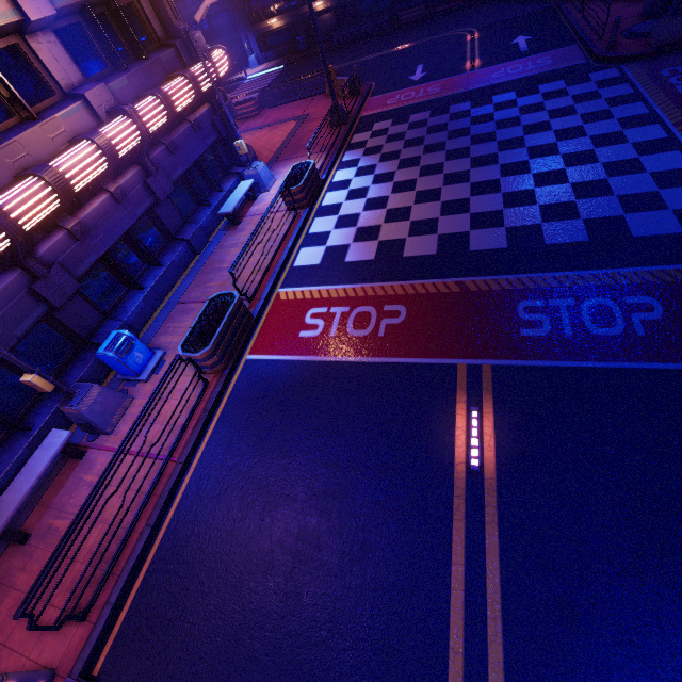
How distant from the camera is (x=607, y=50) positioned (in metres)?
14.6

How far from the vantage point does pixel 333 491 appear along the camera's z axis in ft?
20.7

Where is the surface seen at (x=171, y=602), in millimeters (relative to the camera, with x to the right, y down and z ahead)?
(-2944, 4531, 5906)

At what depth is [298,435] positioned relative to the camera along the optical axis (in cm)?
727

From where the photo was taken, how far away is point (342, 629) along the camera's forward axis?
16.5 ft

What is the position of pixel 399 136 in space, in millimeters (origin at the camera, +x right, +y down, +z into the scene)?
(2636, -9262, 15477)

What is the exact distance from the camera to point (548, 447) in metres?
5.78

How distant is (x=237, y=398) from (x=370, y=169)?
10977mm

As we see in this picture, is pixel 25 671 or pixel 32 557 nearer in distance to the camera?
pixel 25 671

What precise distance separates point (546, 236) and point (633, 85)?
9221 millimetres

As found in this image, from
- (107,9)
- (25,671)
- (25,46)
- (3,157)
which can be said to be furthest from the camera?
(107,9)

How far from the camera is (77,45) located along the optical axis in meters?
9.92

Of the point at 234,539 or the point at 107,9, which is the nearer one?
the point at 234,539

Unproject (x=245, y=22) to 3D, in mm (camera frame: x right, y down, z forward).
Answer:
(-9667, -32240, 34562)

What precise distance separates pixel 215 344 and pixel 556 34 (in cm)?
2383

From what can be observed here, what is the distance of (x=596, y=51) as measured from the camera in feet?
48.6

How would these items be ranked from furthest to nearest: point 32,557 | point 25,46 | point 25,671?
1. point 25,46
2. point 32,557
3. point 25,671

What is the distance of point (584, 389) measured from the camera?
6211 millimetres

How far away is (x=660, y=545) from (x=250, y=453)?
22.4 feet

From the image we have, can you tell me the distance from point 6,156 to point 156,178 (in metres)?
4.05

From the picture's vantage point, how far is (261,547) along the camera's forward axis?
19.9ft

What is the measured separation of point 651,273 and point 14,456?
49.2 feet

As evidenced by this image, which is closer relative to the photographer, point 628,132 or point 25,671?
point 25,671
